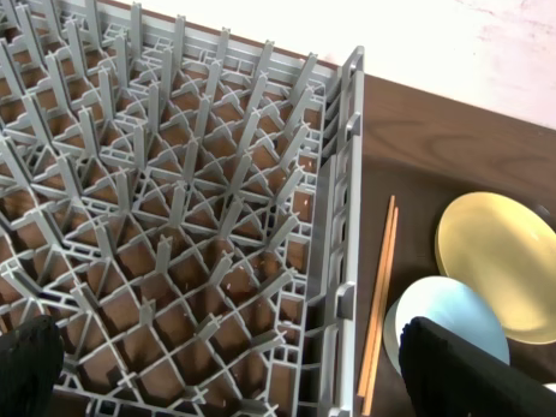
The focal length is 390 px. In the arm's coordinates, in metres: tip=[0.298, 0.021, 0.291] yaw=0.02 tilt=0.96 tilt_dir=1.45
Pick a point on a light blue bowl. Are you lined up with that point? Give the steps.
Light blue bowl: pixel (437, 298)
Spot straight below the gripper: (161, 387)
Error right in the image ≈ 0.275 m
Error up in the image ≈ 0.087 m
Image right, in the arm's axes = (cos(yaw), sin(yaw)) = (cos(0.02), sin(0.02)) = (1.000, 0.020)
Image up, in the arm's axes = (-sin(yaw), cos(yaw)) = (-0.020, 1.000)
Move = error right × image right + error up × image up = 0.275 × (1.000, 0.020) + 0.087 × (-0.020, 1.000) = (0.273, 0.092) m
Goal = tip + move = (0.298, 0.021) + (0.273, 0.092) = (0.571, 0.113) m
Length of the move = √(0.273² + 0.092²) = 0.288 m
Lined up (within 0.02 m)? 0.288 ≥ 0.02, so no
